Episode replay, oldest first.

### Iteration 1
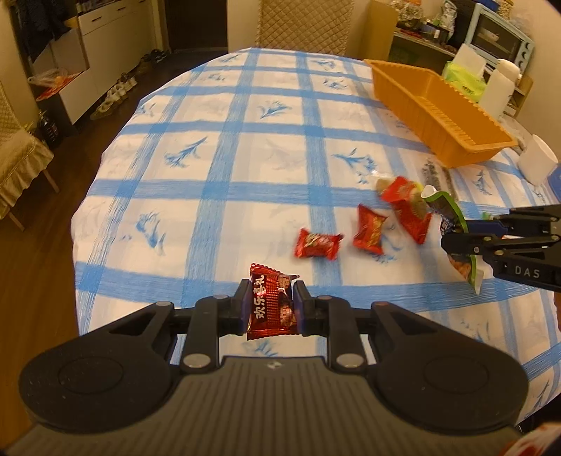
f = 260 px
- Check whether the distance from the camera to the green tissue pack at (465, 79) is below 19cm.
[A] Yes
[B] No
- B
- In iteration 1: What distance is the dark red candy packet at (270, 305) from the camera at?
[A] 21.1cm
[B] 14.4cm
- B

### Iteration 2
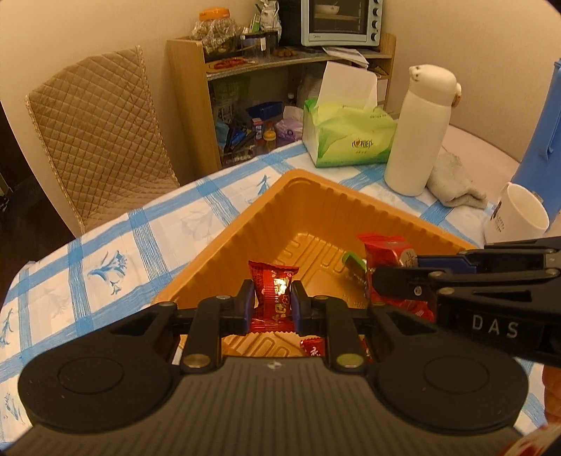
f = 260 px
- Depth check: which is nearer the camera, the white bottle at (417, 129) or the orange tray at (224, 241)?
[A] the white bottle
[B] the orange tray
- B
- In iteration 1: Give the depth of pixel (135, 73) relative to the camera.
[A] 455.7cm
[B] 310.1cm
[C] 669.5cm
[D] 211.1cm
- D
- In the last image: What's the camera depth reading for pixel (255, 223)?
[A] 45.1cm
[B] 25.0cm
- B

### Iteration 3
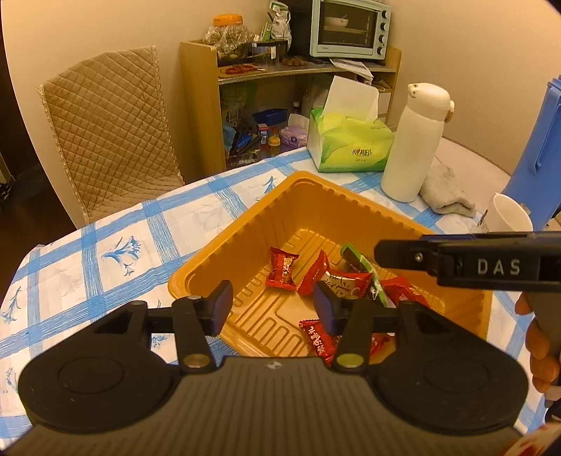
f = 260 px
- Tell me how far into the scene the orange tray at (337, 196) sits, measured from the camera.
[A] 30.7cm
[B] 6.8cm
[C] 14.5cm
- A
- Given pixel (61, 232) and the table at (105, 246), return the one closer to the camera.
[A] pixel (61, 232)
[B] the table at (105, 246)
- B
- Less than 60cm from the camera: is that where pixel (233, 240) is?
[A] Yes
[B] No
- A

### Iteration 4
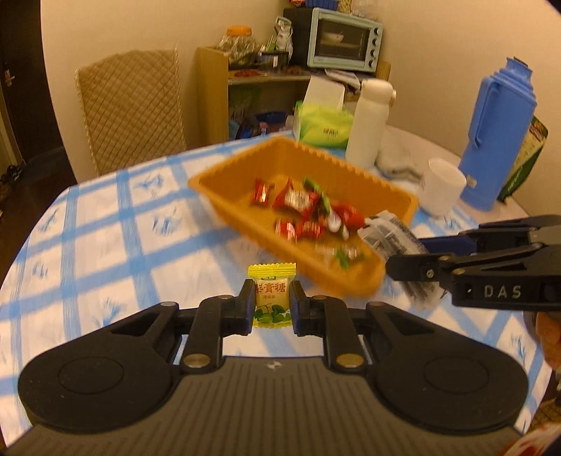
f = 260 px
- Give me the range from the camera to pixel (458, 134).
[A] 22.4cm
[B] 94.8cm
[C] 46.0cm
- B
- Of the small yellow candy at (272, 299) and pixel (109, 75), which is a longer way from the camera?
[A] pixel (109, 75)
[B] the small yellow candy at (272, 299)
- A
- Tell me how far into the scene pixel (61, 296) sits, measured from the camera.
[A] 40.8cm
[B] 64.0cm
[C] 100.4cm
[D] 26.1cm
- D

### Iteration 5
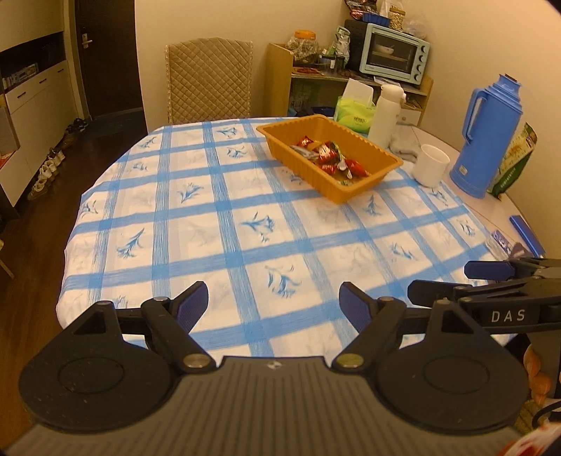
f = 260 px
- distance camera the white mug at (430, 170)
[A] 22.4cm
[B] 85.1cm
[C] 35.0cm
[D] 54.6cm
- D
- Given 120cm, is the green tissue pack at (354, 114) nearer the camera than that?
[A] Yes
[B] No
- A
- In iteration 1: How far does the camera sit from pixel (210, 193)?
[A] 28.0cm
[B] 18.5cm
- A
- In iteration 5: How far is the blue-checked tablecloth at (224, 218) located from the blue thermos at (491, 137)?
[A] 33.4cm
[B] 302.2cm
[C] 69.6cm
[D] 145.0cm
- C
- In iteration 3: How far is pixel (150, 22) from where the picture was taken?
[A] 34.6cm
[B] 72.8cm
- B
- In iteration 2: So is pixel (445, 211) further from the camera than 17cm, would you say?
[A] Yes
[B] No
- A
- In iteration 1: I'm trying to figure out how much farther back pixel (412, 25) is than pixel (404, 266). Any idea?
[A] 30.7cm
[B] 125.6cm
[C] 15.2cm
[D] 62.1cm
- D
